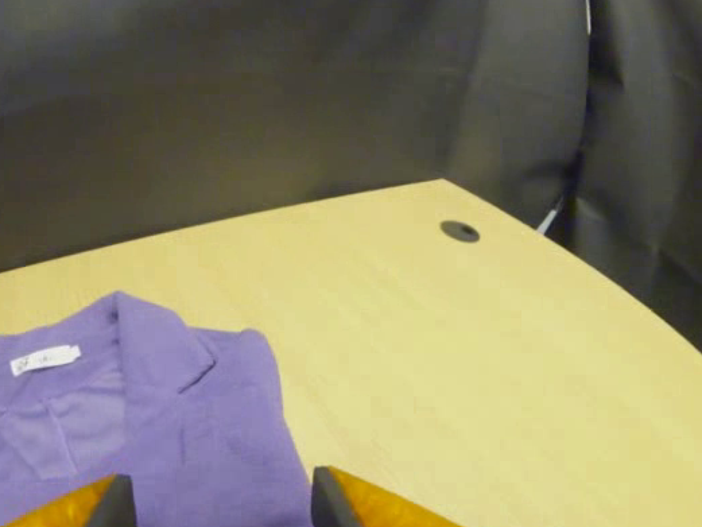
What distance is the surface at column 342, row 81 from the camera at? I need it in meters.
0.489
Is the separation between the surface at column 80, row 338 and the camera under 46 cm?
Yes
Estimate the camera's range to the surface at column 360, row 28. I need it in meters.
0.457
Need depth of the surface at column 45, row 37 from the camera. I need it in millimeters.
274
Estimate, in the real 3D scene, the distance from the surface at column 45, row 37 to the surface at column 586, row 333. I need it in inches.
26.0
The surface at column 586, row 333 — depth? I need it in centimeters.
44.7
